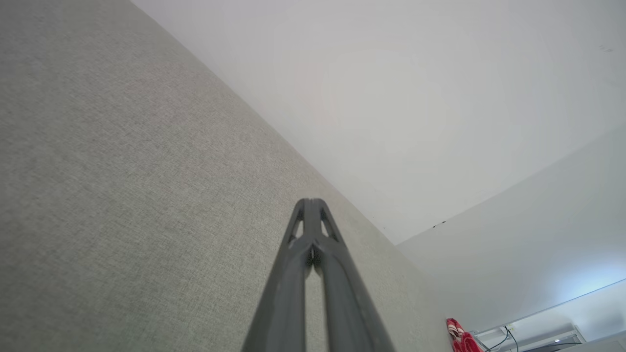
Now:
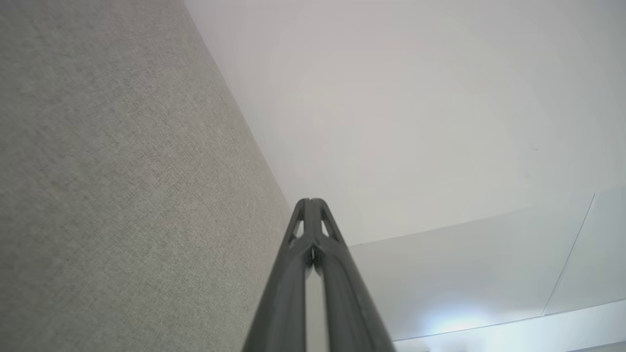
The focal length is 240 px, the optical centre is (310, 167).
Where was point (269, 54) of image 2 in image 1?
[288, 78]
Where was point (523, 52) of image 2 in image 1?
out of view
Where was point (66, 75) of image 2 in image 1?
[147, 152]
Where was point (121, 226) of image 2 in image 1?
[215, 248]
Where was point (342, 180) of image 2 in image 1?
[398, 164]
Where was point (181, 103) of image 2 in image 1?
[230, 145]
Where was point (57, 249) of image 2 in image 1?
[178, 273]
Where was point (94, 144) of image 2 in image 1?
[180, 194]
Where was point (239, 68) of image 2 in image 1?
[268, 100]
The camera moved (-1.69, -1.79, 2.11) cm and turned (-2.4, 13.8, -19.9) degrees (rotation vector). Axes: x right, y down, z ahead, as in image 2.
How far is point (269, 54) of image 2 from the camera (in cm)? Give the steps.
Match in image 1: (288, 78)
Lens distortion: small
Corrected for the turn = (288, 78) rotated by (2.4, -13.8, 19.9) degrees = (264, 50)
Disparity in x = 264 - 269 = -5 px, too small to triangulate
Depth ≈ 52.1 cm
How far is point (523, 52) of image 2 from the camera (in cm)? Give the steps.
Match in image 1: out of view, so can't triangulate
Depth ≈ 44.0 cm
